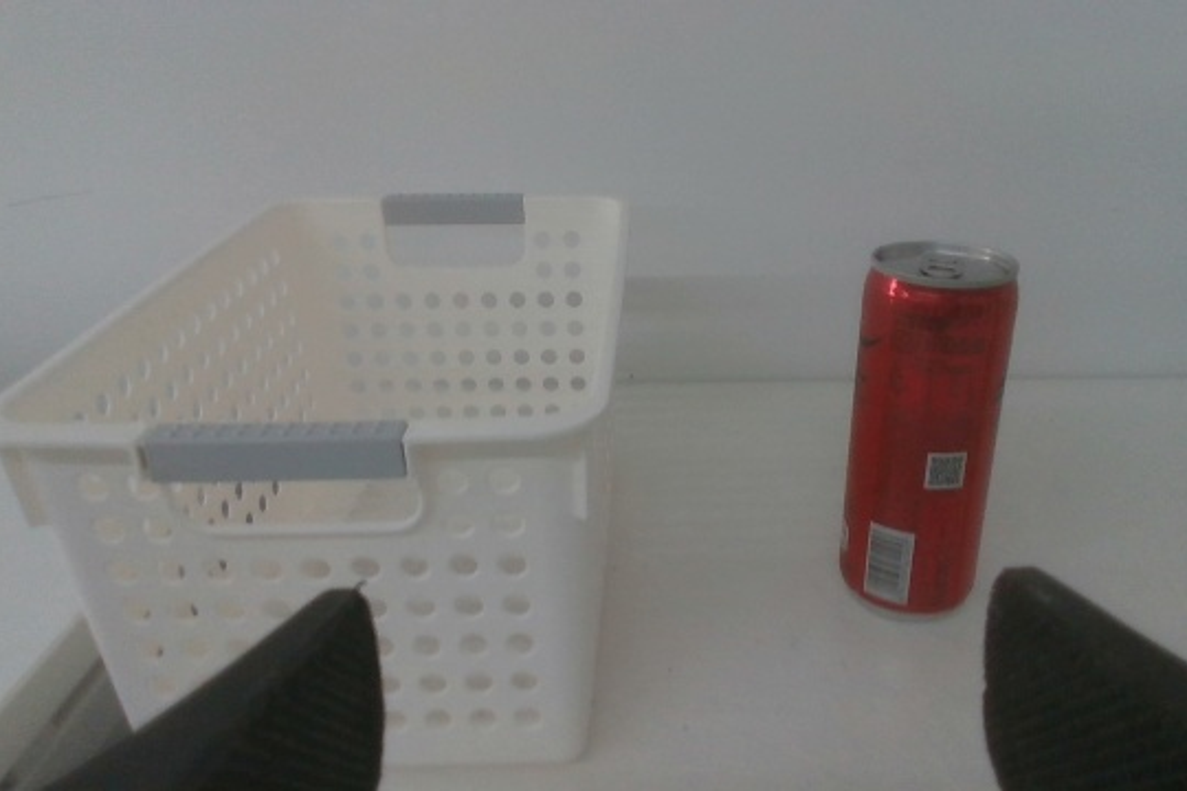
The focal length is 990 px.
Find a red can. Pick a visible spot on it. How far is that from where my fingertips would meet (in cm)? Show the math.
Where the fingertips would meet: at (692, 639), depth ≈ 11.9 cm
Red can: at (930, 429), depth ≈ 36.4 cm
Ahead = object depth − fingertip depth = 36.4 − 11.9 = 24.5 cm
Right of the fingertips ≈ 9.5 cm
Down from the fingertips ≈ -1.8 cm
Straight-line distance = √(ahead² + right² + down²) = √(24.5² + 9.5² + (-1.8)²) = 26.3 cm
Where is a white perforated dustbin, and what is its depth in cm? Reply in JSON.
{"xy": [322, 473], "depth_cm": 26.8}
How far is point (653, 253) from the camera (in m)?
0.618
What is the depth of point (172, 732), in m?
0.083
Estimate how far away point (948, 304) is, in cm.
33.9
